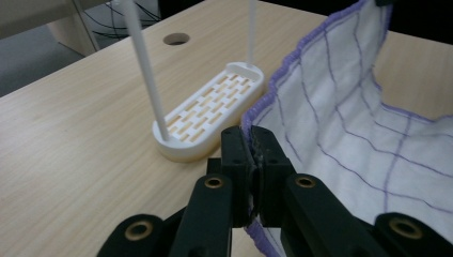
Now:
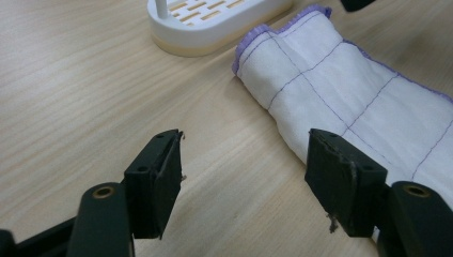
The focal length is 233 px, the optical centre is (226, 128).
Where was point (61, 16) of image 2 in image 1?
[86, 144]
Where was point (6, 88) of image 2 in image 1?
[59, 219]
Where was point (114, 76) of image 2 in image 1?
[136, 191]
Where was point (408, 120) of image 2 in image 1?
[361, 185]
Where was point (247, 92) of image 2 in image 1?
hidden
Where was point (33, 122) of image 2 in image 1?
[84, 245]
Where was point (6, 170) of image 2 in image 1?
out of view
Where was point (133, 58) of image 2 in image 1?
[147, 171]
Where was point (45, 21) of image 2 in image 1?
[75, 152]
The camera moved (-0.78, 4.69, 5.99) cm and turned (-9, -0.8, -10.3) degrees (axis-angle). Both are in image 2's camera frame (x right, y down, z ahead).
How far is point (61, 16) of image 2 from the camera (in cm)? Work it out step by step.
Match in image 1: (86, 144)
Lens distortion: small
Without the rotation = (86, 144) rotated by (9, 0.8, 10.3) degrees = (92, 82)
Parallax in y = 82 - 16 = 66 px
Pixels from centre = 82 - 128 = -46 px
Depth = (focal length * move down - pixels from centre * move ahead) / parallax = (233 * 4.69 - (-46) * 5.99) / 66 = (1092.77 - (-275.54)) / 66 = 1368.31 / 66 = 20.7 cm
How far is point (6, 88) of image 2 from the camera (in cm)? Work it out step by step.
Match in image 1: (59, 219)
Lens distortion: small
Without the rotation = (59, 219) rotated by (9, 0.8, 10.3) degrees = (60, 149)
Parallax in y = 149 - 88 = 61 px
Pixels from centre = 149 - 128 = 21 px
Depth = (focal length * move down - pixels from centre * move ahead) / parallax = (233 * 4.69 - 21 * 5.99) / 61 = (1092.77 - 125.79) / 61 = 966.98 / 61 = 15.9 cm
